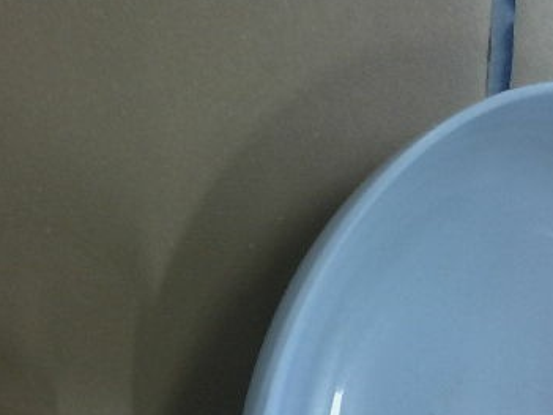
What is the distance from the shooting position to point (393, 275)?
20.1 cm

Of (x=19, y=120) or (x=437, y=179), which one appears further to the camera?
(x=437, y=179)

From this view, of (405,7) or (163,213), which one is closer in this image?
(163,213)

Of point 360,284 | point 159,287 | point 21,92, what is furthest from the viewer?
point 360,284

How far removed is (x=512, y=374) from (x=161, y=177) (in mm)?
130

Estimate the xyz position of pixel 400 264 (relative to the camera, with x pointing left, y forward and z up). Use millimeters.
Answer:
(-34, 202, -15)

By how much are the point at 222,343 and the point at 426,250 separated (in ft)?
0.209

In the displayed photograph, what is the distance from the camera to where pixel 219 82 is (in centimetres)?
17.4

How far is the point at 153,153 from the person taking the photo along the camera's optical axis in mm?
168

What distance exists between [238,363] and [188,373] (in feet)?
0.045

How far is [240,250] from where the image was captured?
0.597 ft

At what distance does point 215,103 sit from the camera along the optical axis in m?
0.174

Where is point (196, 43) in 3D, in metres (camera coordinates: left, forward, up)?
(0.019, 0.170, 0.039)

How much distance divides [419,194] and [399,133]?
0.019 meters

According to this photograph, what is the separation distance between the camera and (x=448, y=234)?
0.689 feet

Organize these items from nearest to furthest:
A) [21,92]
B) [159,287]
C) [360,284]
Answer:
[21,92], [159,287], [360,284]

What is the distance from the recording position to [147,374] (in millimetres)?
173

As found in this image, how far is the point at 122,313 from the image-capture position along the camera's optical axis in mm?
168

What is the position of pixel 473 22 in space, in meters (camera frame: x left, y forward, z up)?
(-0.057, 0.213, 0.054)

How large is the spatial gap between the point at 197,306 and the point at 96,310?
0.025 m

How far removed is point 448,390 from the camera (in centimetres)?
21.7

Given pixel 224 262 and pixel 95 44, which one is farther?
pixel 224 262

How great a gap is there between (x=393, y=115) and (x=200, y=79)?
0.059m
